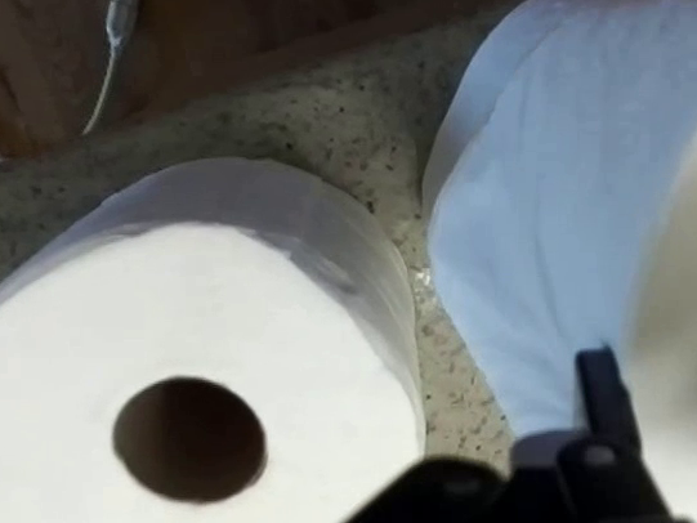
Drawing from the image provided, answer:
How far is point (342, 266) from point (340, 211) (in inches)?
2.24

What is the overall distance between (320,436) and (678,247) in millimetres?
163

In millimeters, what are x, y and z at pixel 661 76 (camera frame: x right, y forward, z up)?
(55, 162, 33)

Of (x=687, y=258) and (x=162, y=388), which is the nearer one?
(x=687, y=258)

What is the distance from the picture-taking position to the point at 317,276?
27.4 centimetres

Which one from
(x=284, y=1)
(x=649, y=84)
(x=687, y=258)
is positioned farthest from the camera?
(x=284, y=1)

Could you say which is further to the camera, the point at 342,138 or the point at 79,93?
the point at 79,93

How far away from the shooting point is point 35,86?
1.267 meters

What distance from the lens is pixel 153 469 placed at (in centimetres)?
29.6

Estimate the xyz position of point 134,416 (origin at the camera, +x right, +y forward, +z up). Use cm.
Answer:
(-6.1, 29.2, -4.6)

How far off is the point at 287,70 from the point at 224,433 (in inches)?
5.72

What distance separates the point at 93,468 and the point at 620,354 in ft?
0.618

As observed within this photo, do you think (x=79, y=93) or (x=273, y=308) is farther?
(x=79, y=93)

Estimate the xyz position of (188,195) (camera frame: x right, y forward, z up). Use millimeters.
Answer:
(-49, 313, 21)

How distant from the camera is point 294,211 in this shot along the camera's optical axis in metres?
0.310

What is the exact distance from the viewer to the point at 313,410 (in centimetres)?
28.3

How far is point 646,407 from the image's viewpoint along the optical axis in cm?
15.1

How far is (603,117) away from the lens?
18.1 cm

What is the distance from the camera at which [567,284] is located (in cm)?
17.8

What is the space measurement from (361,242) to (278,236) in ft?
0.214

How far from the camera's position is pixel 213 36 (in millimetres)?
1237

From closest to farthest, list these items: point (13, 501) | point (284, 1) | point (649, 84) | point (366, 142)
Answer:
point (649, 84), point (13, 501), point (366, 142), point (284, 1)

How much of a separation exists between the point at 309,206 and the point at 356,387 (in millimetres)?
76
